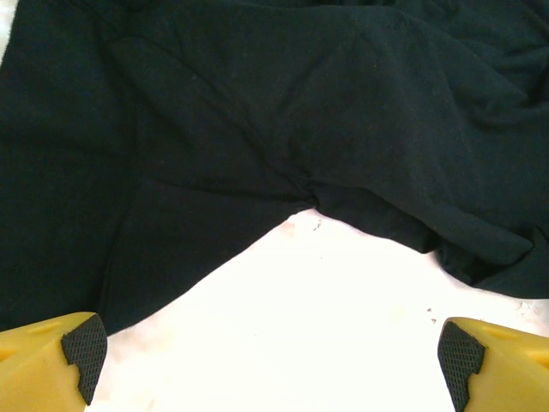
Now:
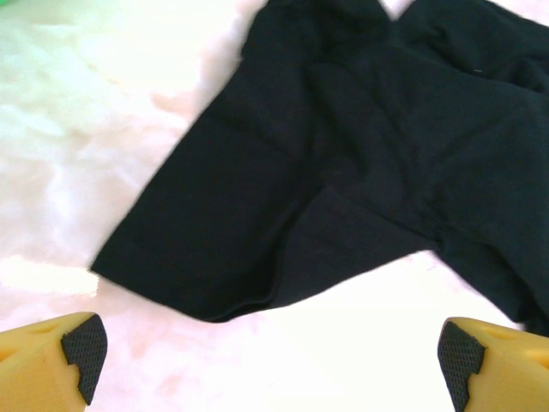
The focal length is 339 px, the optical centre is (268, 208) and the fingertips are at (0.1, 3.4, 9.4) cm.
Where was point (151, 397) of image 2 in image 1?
out of view
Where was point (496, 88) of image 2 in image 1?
[315, 15]
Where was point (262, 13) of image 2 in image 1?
out of view
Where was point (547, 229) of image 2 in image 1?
[411, 156]
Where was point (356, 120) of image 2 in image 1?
[171, 95]
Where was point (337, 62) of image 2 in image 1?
[136, 33]
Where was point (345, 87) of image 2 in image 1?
[150, 61]
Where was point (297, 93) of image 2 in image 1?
[100, 82]
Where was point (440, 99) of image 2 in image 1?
[257, 45]
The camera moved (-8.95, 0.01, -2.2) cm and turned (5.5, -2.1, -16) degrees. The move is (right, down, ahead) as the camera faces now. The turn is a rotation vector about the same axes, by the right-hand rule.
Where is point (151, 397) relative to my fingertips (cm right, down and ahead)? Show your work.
Same point in image 1: out of view, so can't triangulate
Depth ≈ 17.0 cm
Right of the camera ≈ -6.0 cm
Down from the camera ≈ 9.6 cm
Offset = (right, down, depth) - fingertips = (-6.0, 9.6, 17.0) - (0.1, 3.4, 9.4) = (-6.1, 6.2, 7.6) cm
If I closed now, would that point be between the fingertips? no
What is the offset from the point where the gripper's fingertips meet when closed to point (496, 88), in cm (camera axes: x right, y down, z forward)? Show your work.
Same point in image 1: (315, 15)
Lens distortion: small
Without the rotation = (315, 15) rotated by (-5.5, 2.1, 16) degrees = (370, 75)
Shift in x = 370 - 496 = -126 px
Pixels from centre = 370 - 268 = 102 px
Depth = (focal length · move right - pixels from centre · move ahead) / shift = (339 · (-8.95) - 102 · (-2.2)) / (-126) = (-3034.05 - (-224.4)) / (-126) = -2809.65 / (-126) = 22.3 cm
Right of the camera ≈ 15.2 cm
Down from the camera ≈ -8.0 cm
Offset = (right, down, depth) - fingertips = (15.2, -8.0, 22.3) - (0.1, 3.4, 9.4) = (15.1, -11.4, 12.9) cm
If I closed now, would that point be between the fingertips? no
